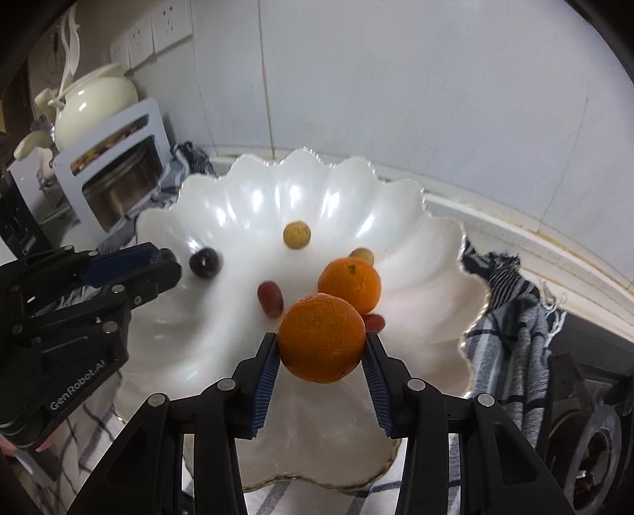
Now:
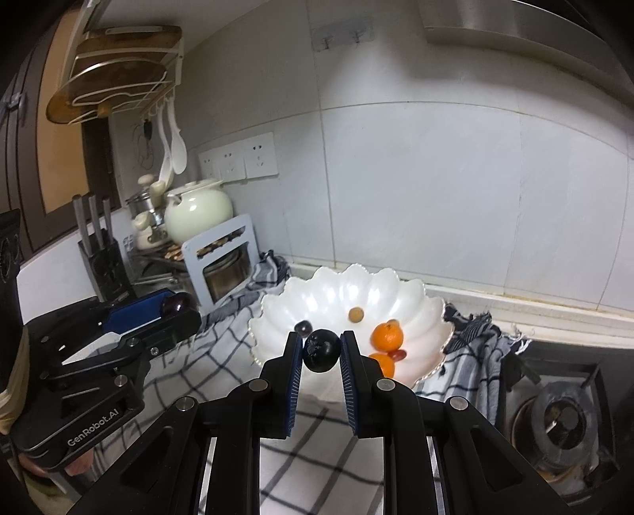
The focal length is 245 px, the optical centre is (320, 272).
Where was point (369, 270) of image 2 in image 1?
[325, 159]
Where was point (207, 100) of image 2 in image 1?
out of view
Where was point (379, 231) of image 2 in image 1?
[345, 97]
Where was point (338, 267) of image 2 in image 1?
[276, 156]
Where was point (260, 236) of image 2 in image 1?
[175, 126]
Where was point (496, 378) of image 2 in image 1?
[540, 404]
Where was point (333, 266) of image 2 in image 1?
[270, 156]
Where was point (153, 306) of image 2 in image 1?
moved
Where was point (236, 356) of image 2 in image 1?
hidden
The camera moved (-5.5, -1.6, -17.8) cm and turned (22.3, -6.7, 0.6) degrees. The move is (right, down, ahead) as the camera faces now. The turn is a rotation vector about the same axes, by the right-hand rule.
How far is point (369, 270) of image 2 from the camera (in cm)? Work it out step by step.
In image 1: (325, 159)
Lens distortion: too large to triangulate
Depth by eye: about 47.1 cm
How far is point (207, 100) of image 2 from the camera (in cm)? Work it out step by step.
In image 1: out of view, so can't triangulate
Depth by eye: about 44.2 cm
